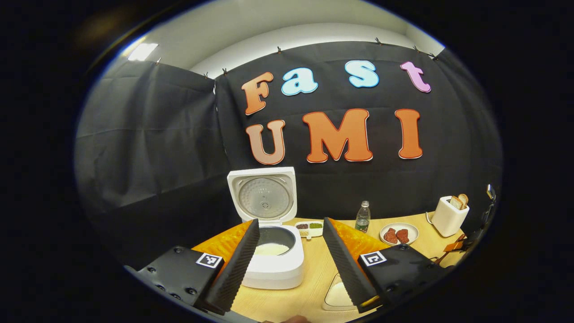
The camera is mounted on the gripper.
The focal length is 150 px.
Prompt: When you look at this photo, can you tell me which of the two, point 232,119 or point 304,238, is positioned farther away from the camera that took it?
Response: point 232,119

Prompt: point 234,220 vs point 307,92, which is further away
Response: point 234,220

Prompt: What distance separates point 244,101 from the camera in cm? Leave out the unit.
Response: 100.8

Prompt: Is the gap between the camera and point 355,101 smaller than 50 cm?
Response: no

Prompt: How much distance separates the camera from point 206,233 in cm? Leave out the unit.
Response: 78.7

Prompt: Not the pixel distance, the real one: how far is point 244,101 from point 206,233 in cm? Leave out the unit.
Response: 116.5

